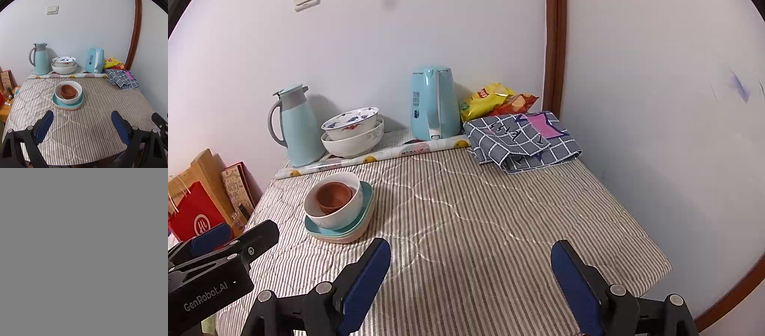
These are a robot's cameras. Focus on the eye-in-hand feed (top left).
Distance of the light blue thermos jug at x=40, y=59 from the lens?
About 0.477 m
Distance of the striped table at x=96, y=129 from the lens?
About 0.275 m
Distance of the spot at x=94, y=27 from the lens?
About 0.548 m
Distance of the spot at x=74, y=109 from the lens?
About 0.329 m
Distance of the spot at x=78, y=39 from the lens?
About 0.586 m
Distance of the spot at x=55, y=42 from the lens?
About 0.555 m
